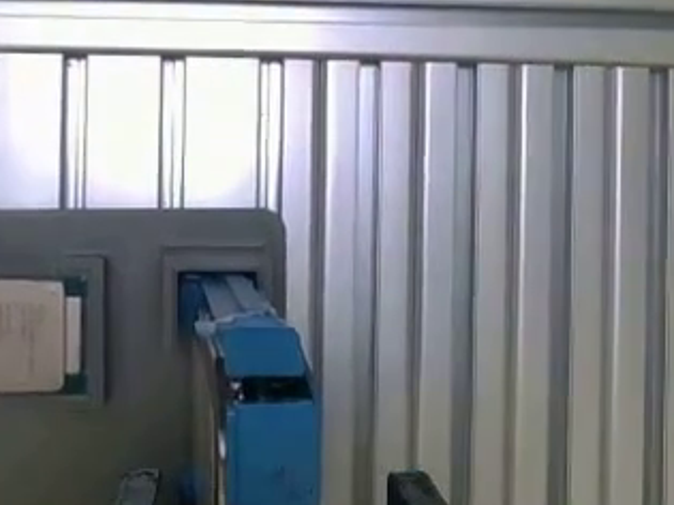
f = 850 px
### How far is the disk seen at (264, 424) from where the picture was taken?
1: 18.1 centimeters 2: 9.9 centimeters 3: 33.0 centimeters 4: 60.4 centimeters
1

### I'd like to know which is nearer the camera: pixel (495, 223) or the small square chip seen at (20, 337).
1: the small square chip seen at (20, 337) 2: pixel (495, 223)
1

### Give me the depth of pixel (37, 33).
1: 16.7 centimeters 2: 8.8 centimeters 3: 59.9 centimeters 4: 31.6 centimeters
4

